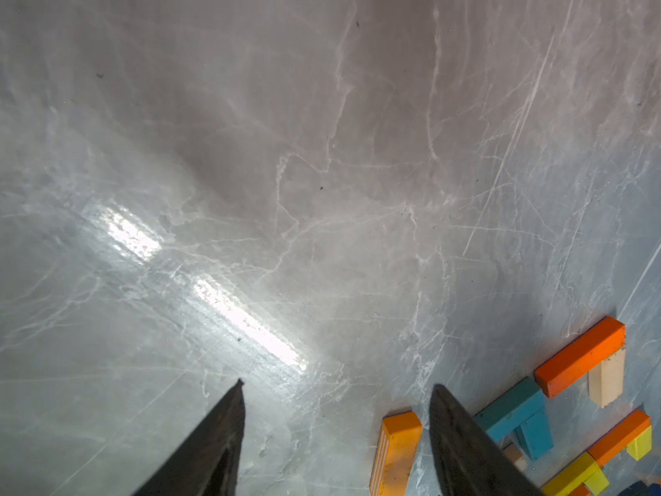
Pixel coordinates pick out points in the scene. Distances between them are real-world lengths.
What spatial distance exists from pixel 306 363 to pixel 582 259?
9.00 inches

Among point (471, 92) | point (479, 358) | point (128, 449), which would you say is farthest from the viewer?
point (479, 358)

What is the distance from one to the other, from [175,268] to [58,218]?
0.04 meters

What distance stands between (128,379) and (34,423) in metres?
0.05

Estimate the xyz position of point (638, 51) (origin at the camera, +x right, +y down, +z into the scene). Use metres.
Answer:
(0.183, -0.109, 0.157)

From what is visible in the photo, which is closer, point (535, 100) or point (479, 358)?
point (535, 100)

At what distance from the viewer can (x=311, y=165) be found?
0.13 m

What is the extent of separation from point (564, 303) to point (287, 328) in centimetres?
23.6

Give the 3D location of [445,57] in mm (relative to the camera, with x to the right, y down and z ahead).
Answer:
(55, -85, 129)

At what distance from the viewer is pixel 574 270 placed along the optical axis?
218mm

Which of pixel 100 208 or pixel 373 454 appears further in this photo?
pixel 373 454

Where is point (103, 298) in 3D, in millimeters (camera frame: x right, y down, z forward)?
(-103, 21, 130)

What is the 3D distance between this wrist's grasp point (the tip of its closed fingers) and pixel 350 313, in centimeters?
7.7

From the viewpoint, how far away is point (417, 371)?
0.692ft

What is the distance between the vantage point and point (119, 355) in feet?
0.47

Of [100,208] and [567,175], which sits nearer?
[100,208]

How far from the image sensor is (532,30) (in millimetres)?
135

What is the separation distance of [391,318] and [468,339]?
0.08 meters

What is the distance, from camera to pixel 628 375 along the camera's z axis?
32.5 centimetres

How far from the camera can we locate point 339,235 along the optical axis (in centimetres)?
15.0

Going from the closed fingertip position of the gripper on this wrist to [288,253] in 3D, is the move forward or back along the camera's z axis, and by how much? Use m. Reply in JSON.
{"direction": "forward", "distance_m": 0.050}

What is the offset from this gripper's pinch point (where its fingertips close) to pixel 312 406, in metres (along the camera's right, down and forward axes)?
(-0.015, 0.053, 0.098)

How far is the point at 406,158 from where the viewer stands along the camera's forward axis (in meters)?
0.14

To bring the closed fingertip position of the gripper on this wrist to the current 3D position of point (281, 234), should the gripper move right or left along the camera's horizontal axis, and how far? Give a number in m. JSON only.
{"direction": "left", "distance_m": 0.028}

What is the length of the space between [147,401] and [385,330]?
14.2 centimetres

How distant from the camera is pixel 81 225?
11.7cm

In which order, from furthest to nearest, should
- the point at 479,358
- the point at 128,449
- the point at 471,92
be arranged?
the point at 479,358, the point at 128,449, the point at 471,92
